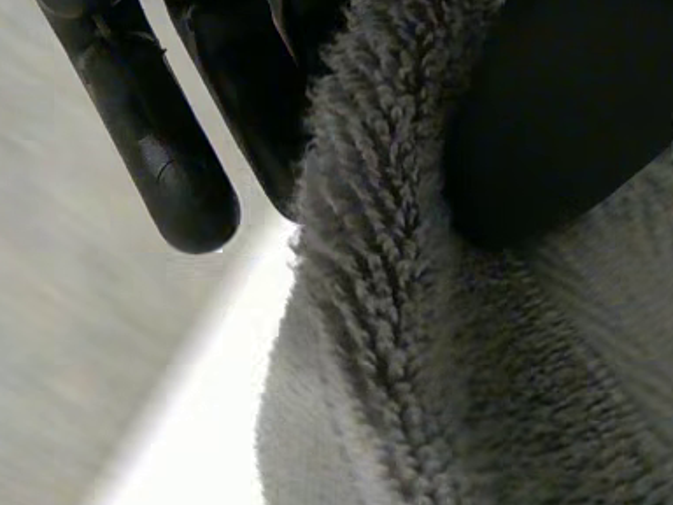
* **the spot at pixel <209, 377> camera distance:** 50.4cm
* **the spot at pixel <90, 314> depth value:** 53.3cm
* **Euclidean the spot at pixel <90, 314>–the spot at pixel <209, 377>:** 10.7cm
* **the spot at pixel <2, 62>/the spot at pixel <188, 341> closer to camera:** the spot at pixel <2, 62>
* **the spot at pixel <58, 337> depth value:** 52.4cm
